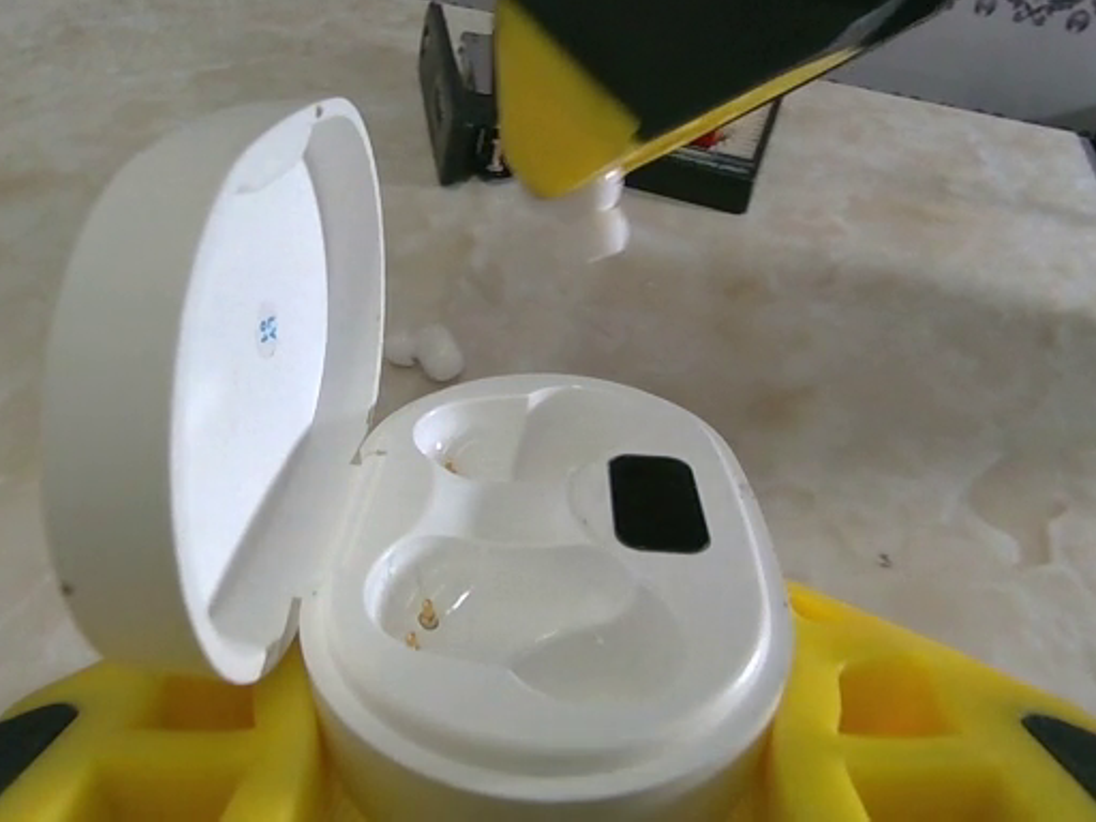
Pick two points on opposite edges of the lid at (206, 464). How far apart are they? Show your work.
Physical size: about 3.9 cm
Endpoints: (195, 670), (227, 113)
Size in pixels = sqrt((227 - 195)^2 + (670 - 113)^2) = 558 px
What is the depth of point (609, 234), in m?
0.172
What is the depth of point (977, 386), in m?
0.307
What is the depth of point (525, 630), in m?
0.062
